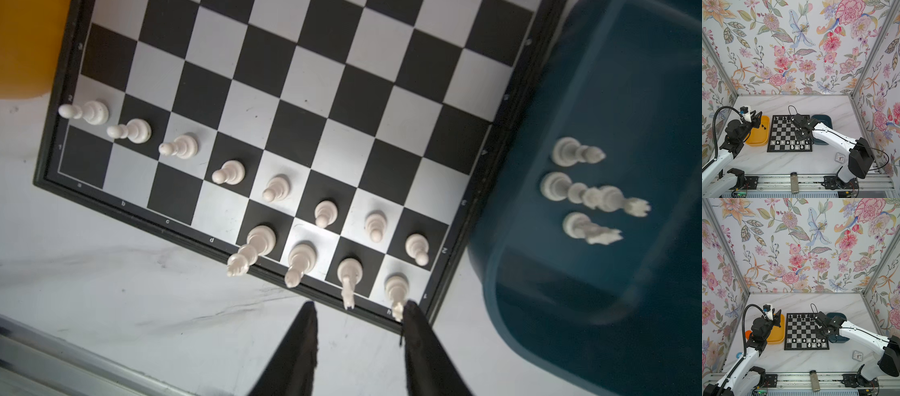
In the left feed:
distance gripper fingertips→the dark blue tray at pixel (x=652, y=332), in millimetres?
242 millimetres

